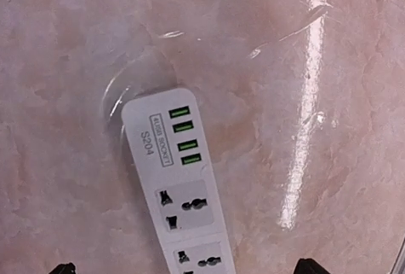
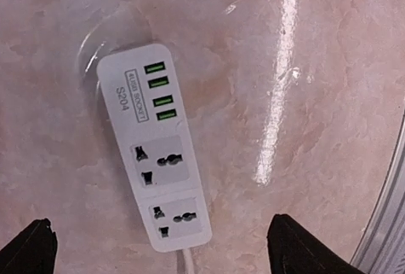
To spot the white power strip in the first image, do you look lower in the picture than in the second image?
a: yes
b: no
a: yes
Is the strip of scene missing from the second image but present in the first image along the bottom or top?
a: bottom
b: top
b: top
